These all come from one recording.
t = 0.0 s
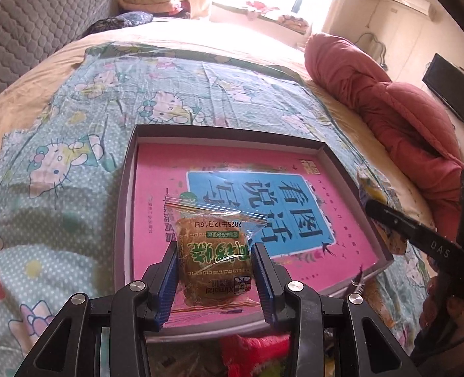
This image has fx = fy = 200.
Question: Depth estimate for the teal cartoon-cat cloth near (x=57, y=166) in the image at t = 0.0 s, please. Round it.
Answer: Approximately 17 cm.

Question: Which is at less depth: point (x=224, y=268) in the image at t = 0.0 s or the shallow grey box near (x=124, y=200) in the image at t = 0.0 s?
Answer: It looks like point (x=224, y=268) in the image at t = 0.0 s is nearer.

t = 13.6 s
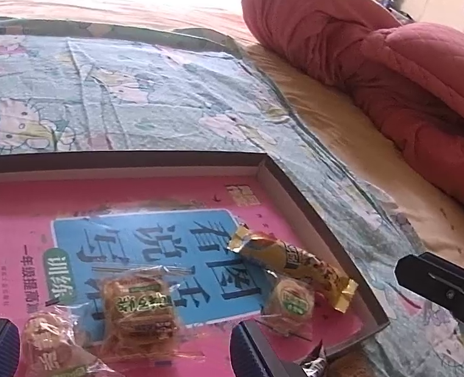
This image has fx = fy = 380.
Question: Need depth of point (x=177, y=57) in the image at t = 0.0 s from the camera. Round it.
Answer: Looks like 46 cm.

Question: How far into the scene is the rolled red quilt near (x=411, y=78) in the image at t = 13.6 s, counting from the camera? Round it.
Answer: About 71 cm from the camera.

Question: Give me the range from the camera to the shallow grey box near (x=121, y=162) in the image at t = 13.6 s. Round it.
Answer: I'd say 33 cm.

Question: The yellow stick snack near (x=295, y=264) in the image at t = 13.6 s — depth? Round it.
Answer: It's roughly 31 cm from the lens.

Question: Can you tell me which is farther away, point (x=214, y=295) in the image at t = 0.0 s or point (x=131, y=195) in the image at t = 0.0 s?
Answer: Point (x=131, y=195) in the image at t = 0.0 s is more distant.

